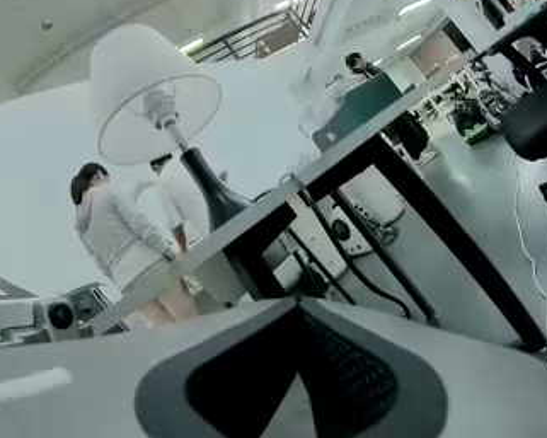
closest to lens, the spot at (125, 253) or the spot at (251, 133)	the spot at (125, 253)
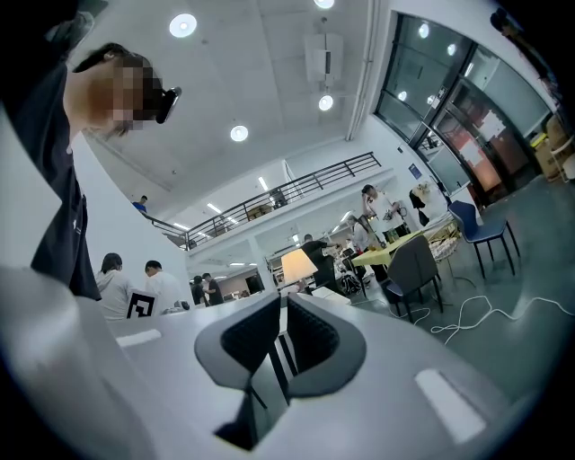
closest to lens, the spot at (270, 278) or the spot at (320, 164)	the spot at (270, 278)
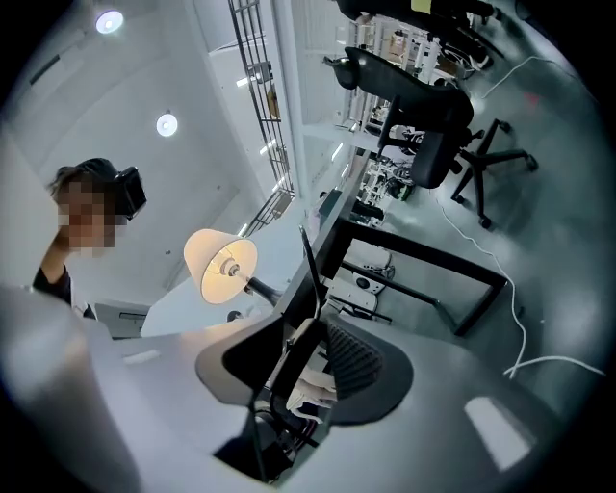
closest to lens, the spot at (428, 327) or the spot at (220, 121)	the spot at (428, 327)
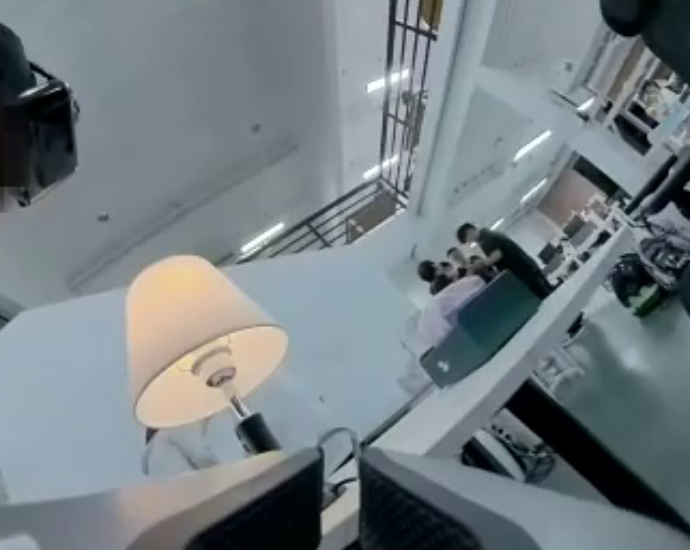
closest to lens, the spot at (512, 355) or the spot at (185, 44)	the spot at (512, 355)
